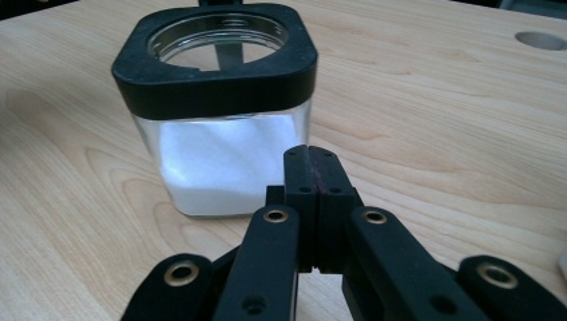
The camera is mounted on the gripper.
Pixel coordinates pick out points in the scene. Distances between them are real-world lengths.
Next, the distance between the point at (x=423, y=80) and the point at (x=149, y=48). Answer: 8.7 in.
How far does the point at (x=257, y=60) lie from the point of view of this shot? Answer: 4.0 in.
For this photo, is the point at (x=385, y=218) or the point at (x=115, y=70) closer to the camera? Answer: The point at (x=385, y=218).
